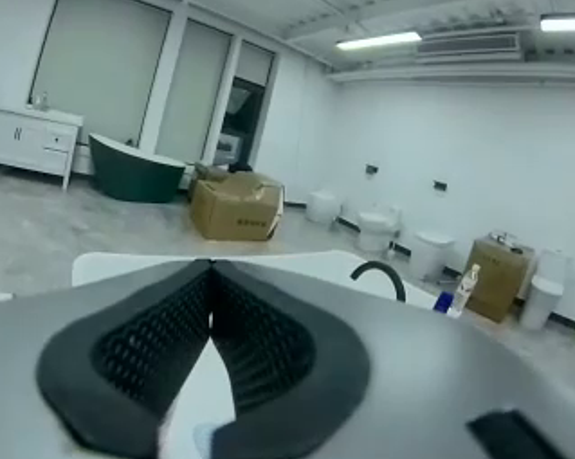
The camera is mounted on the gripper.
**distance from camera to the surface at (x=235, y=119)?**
156.1 inches.

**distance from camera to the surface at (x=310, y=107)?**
172.3 inches.

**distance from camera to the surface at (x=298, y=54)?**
151.6 inches.

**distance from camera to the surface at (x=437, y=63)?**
118.3 inches.

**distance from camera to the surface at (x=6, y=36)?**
58.2 inches.

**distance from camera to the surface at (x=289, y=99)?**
160.7 inches.

